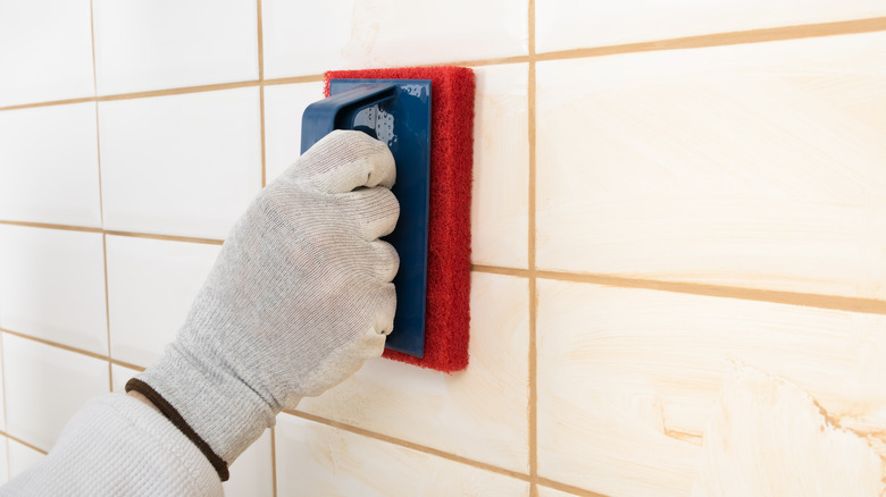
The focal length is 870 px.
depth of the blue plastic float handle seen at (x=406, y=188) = 41.7 centimetres
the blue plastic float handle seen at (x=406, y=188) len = 13.4 centimetres
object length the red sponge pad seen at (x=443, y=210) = 14.5 centimetres
